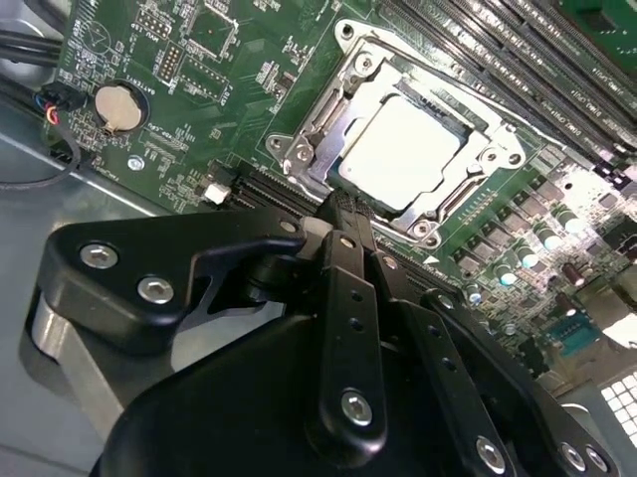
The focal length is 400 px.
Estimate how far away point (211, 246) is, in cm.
8.8
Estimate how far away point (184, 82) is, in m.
0.17
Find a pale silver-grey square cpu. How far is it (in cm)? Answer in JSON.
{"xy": [403, 150], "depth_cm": 17.2}
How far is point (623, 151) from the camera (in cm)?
16.7
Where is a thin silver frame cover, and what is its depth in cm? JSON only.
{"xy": [439, 203], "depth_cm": 18.7}
